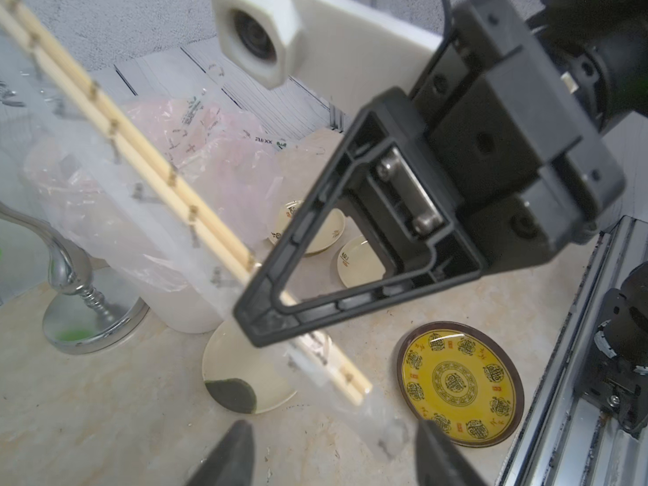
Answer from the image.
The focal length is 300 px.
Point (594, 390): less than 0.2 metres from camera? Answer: No.
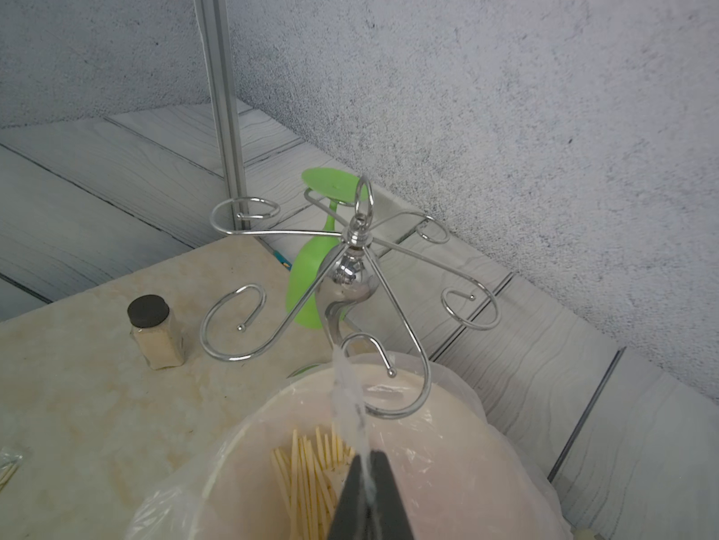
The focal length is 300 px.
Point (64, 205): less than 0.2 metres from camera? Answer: No.
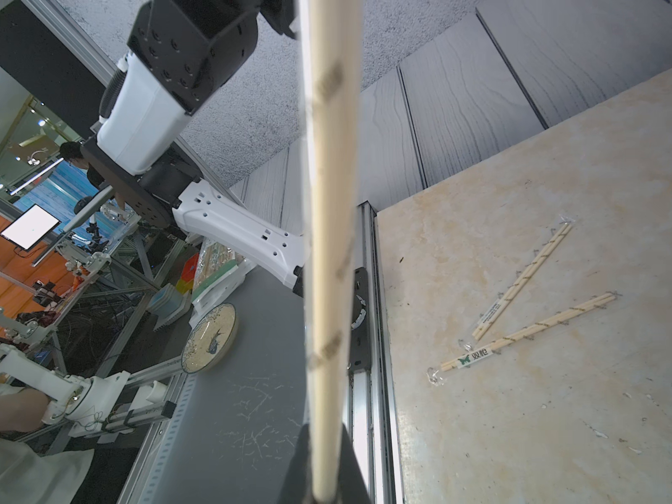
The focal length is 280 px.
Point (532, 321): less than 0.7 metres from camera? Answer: Yes.
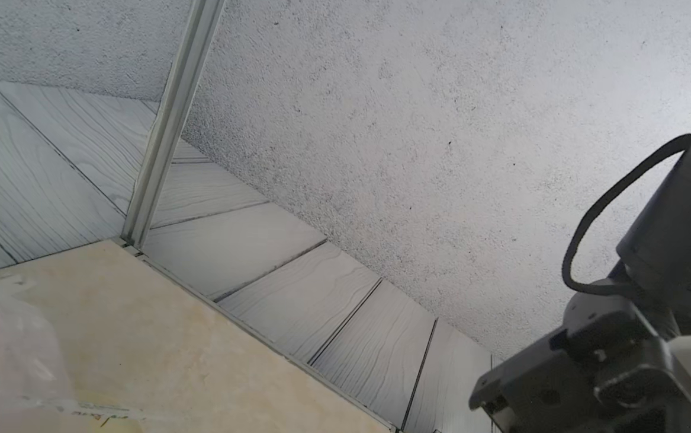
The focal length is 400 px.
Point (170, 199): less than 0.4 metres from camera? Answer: No.
